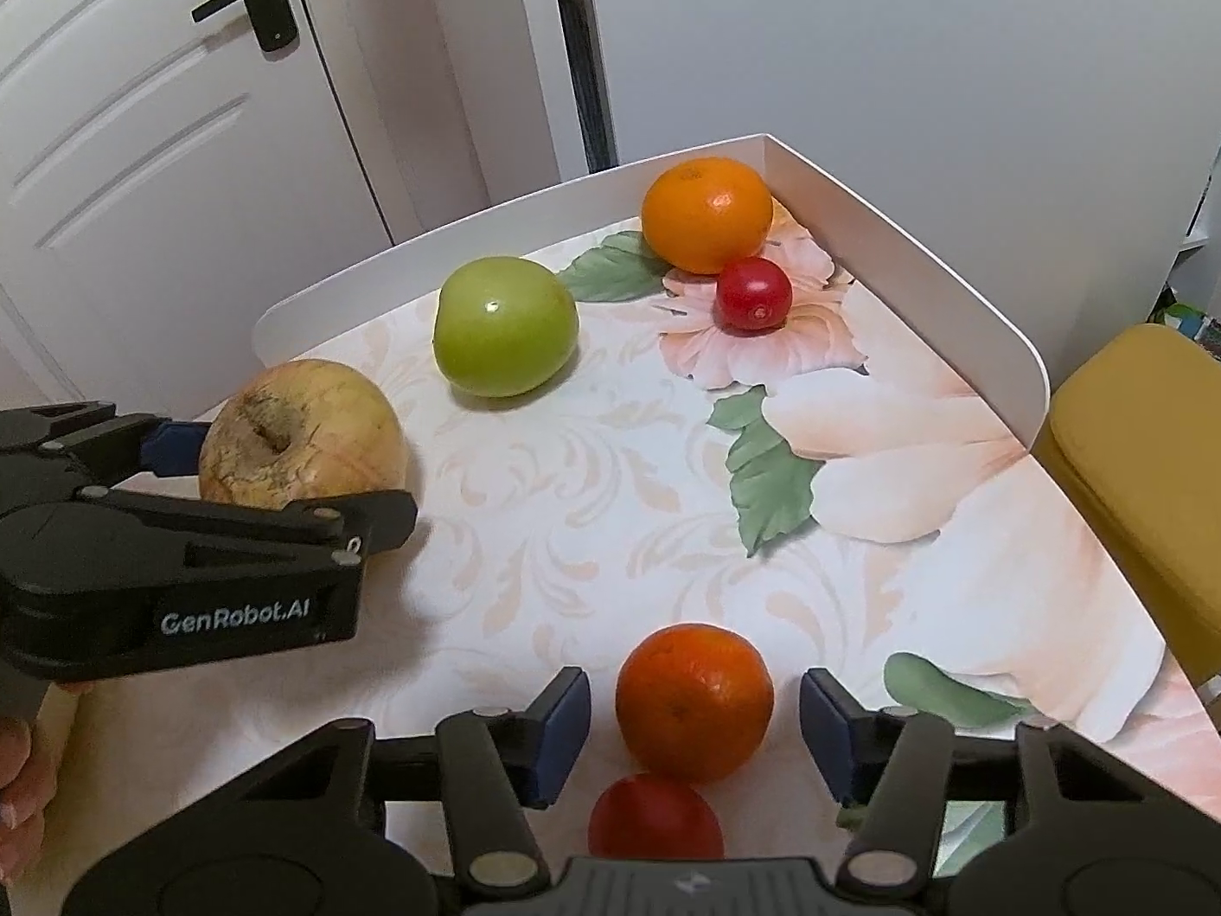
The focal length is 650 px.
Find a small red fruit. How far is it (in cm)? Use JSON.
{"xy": [751, 288], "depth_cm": 23.4}
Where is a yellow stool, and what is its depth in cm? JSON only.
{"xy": [1202, 495], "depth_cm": 55.6}
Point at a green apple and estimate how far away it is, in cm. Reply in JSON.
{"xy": [506, 327], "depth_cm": 20.8}
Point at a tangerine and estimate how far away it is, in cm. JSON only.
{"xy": [707, 214], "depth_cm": 24.4}
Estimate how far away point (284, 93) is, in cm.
69.4
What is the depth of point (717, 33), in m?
0.286
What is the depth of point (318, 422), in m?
0.165
